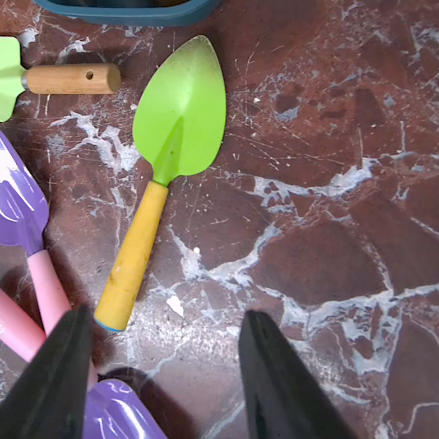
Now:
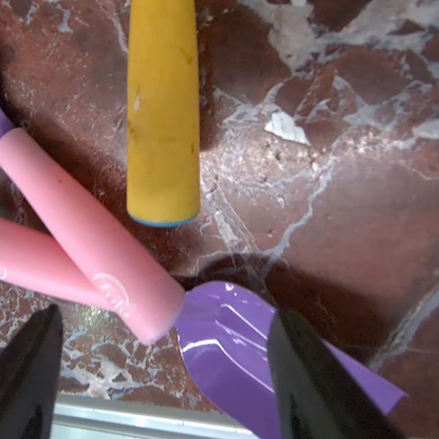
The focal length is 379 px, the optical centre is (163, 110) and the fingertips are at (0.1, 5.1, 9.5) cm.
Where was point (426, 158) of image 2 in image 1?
[229, 344]
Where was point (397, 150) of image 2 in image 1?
[218, 335]
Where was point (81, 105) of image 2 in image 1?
[83, 252]
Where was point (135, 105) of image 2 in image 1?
[117, 269]
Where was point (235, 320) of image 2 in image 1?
[116, 412]
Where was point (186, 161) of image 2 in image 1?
[128, 303]
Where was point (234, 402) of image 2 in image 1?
out of view
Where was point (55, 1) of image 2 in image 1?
[94, 200]
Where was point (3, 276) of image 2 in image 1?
[0, 334]
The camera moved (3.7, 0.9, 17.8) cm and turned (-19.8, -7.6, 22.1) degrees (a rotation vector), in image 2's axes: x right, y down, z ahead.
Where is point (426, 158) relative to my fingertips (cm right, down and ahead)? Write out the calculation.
Same point in image 1: (229, 344)
Lens distortion: small, but non-square pixels can throw off triangulation
Depth ≈ 13.0 cm
Right of the camera ≈ 9.1 cm
Down from the camera ≈ 1.5 cm
From the fingertips = (right, down, depth) − fingertips = (9.1, 1.5, 13.0) − (0.1, 5.1, 9.5) = (9.0, -3.6, 3.5) cm
Would the fingertips close on that exact spot? no
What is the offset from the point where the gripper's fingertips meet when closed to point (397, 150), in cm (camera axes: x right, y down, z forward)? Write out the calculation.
Same point in image 1: (218, 335)
Lens distortion: small, but non-square pixels can throw off triangulation
Depth ≈ 13.3 cm
Right of the camera = (x − centre x) × depth ÷ focal length = (397 − 163) × 13.3 ÷ 379 = 8.2 cm
Down from the camera = (y − centre y) × depth ÷ focal length = (150 − 110) × 13.3 ÷ 379 = 1.4 cm
From the fingertips = (right, down, depth) − fingertips = (8.2, 1.4, 13.3) − (0.1, 5.1, 9.5) = (8.1, -3.7, 3.8) cm
Would the fingertips close on that exact spot? no
